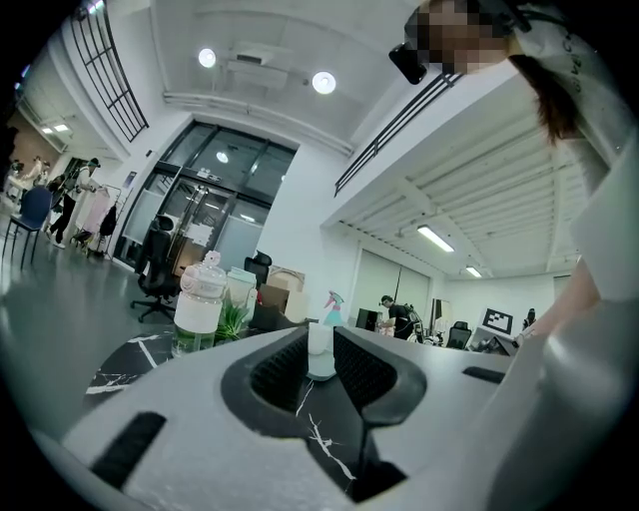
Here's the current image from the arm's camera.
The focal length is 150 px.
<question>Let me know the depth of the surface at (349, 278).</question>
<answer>about 349.5 cm</answer>
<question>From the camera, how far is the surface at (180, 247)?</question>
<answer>about 255.4 cm</answer>
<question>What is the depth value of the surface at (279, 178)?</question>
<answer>about 350.2 cm</answer>
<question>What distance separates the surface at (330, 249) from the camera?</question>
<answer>about 342.5 cm</answer>
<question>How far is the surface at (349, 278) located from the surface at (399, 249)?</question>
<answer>about 182.7 cm</answer>
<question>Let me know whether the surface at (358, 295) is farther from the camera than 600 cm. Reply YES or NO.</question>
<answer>NO</answer>
